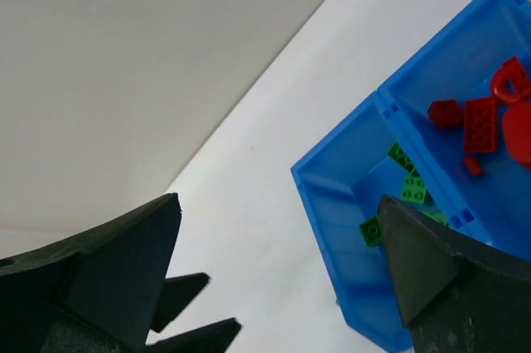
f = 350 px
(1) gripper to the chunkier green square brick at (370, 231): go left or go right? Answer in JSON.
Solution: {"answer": "right"}
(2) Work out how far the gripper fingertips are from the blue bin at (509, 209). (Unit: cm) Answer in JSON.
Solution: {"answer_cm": 31.9}
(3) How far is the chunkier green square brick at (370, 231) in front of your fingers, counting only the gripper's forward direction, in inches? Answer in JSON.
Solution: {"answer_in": 5.3}
